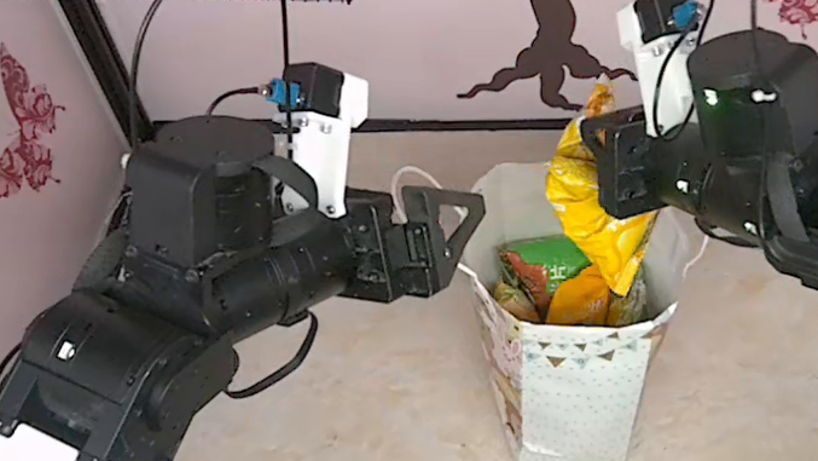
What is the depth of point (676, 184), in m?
0.559
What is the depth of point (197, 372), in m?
0.428
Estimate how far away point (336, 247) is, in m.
0.527
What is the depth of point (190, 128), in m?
0.455
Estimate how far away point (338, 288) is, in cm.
53.7
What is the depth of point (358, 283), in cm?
54.7
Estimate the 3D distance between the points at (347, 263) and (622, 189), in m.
0.187
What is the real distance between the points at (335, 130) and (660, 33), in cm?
21.3
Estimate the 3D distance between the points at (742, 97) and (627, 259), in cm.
21.6
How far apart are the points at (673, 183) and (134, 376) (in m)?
0.331
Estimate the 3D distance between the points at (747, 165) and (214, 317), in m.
0.298
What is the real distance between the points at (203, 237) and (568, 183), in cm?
27.1
